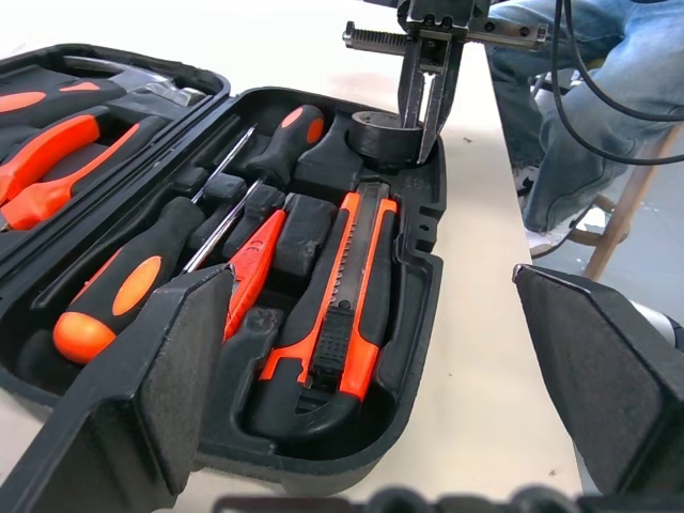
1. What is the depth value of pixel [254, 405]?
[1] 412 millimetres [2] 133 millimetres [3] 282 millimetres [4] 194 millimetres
[2] 133 millimetres
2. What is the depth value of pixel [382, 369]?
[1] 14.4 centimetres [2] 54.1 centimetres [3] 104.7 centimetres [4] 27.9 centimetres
[1] 14.4 centimetres
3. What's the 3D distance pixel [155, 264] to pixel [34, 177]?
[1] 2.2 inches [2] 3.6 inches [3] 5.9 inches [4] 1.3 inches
[2] 3.6 inches
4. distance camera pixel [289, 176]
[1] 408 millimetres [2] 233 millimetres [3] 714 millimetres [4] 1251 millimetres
[2] 233 millimetres
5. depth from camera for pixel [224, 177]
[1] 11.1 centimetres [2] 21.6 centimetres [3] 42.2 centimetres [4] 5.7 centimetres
[2] 21.6 centimetres
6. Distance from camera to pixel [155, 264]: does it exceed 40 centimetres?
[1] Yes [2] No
[2] No
